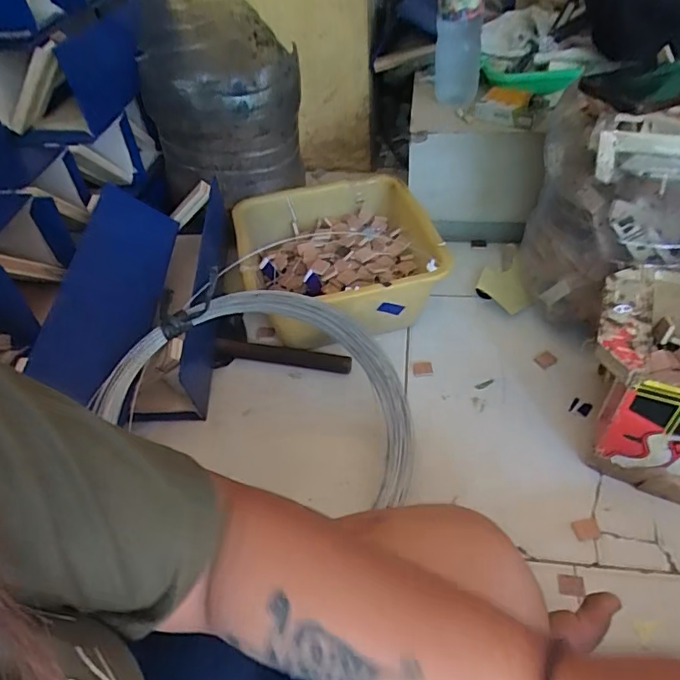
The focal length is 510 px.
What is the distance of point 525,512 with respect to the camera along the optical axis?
54.6cm

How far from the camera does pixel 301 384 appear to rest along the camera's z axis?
2.287 ft

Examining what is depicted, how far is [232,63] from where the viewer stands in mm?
771

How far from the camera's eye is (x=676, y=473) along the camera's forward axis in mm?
510

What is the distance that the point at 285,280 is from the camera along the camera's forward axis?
0.77m

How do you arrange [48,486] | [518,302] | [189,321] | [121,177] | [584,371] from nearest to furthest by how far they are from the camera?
[48,486] < [189,321] < [584,371] < [518,302] < [121,177]

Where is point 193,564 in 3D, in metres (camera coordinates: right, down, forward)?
(-0.075, 0.115, 0.261)

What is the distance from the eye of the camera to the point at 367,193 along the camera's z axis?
0.80 meters

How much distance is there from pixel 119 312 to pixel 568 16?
0.88 m

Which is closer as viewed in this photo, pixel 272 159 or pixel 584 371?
pixel 584 371

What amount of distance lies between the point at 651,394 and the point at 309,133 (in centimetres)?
77.5

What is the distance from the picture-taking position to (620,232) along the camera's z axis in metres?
0.58

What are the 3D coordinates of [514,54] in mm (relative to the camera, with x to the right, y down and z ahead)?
(290, -475, 842)

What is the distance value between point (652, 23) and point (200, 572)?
3.311ft

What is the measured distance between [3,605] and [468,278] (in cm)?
74.6

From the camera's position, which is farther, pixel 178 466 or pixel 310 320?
pixel 310 320

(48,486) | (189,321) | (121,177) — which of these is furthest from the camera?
(121,177)

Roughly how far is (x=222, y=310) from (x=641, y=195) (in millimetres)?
483

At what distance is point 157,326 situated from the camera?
1.935ft

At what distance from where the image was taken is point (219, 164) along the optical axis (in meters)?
0.76

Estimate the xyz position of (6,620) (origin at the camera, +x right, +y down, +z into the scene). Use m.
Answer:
(-0.111, 0.093, 0.169)

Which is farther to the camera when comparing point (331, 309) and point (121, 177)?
point (121, 177)

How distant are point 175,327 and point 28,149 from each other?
14.08 inches
